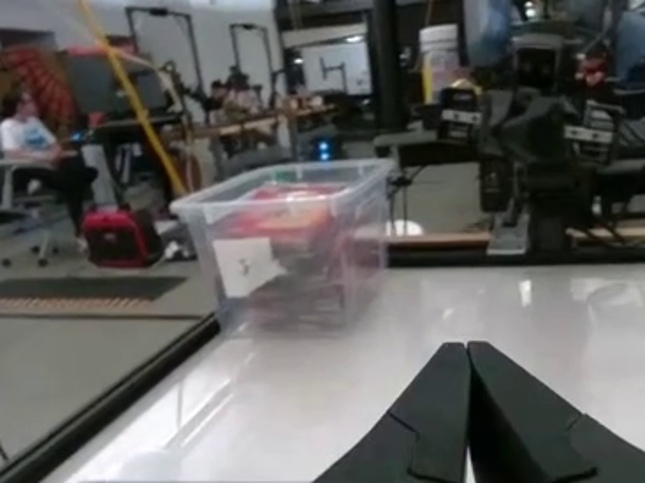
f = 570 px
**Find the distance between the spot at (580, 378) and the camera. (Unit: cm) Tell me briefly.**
Roughly 43.0 centimetres from the viewpoint.

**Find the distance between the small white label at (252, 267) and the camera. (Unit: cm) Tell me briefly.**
Roughly 59.2 centimetres from the viewpoint.

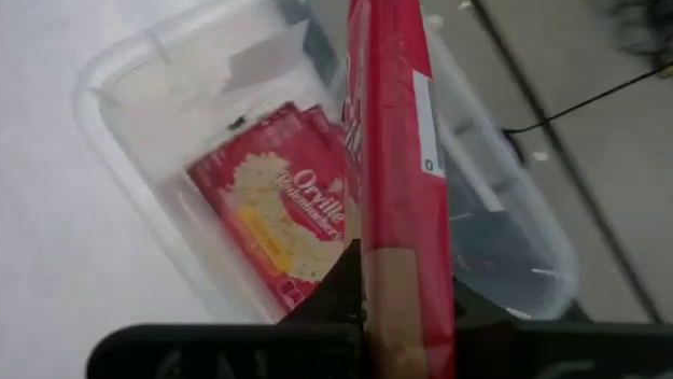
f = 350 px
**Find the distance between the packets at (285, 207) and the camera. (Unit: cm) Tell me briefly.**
Roughly 27.8 centimetres from the viewpoint.

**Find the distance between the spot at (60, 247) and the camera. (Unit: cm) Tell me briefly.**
Roughly 27.0 centimetres from the viewpoint.

